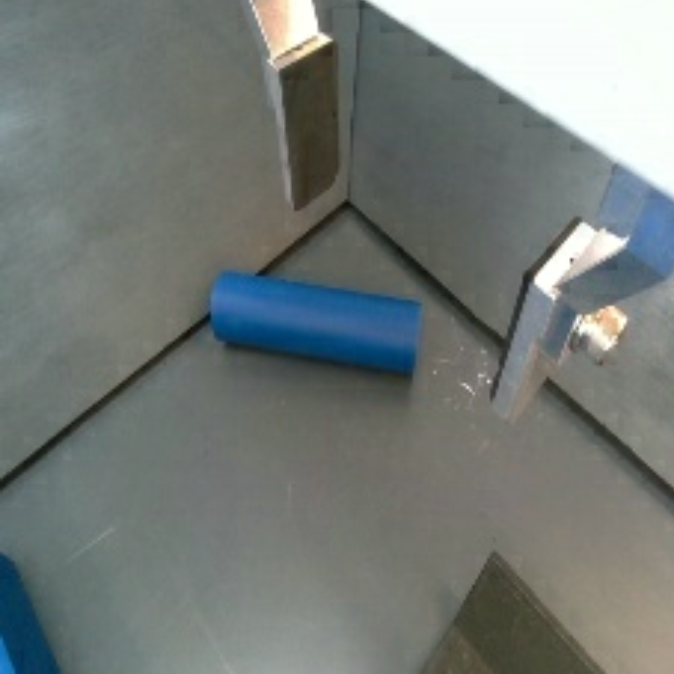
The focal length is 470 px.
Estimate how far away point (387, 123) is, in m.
0.408
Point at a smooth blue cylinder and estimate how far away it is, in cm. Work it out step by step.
Pixel: (250, 310)
Edges: (213, 304), (418, 339)
Apparent size = sqrt((418 - 213)^2 + (339 - 304)^2) = 208 px
True size: about 14.7 cm
Distance = focal length * true size / apparent size = 470 * 14.7 / 208 = 33.2 cm
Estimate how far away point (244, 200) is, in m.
0.377
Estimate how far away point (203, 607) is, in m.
0.271
